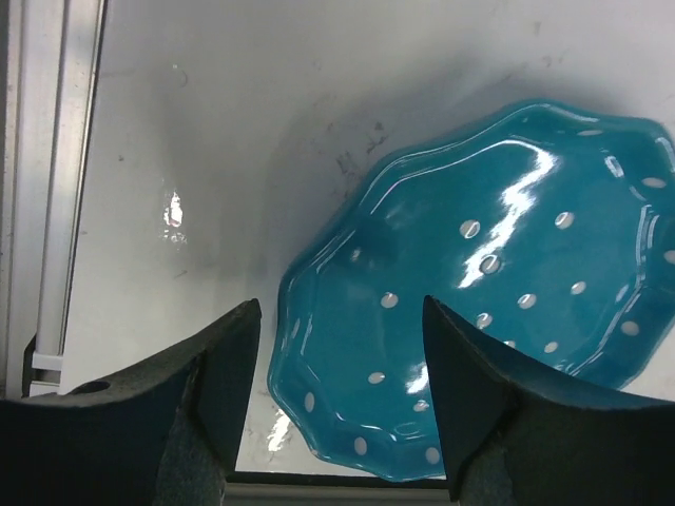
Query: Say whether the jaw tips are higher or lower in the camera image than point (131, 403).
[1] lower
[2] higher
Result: 2
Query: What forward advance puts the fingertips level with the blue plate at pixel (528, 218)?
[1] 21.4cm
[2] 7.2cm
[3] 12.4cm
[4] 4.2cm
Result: 4
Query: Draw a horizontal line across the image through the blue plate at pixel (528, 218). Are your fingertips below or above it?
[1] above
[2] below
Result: 2
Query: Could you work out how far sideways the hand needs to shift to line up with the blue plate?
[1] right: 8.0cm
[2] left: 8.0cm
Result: 1
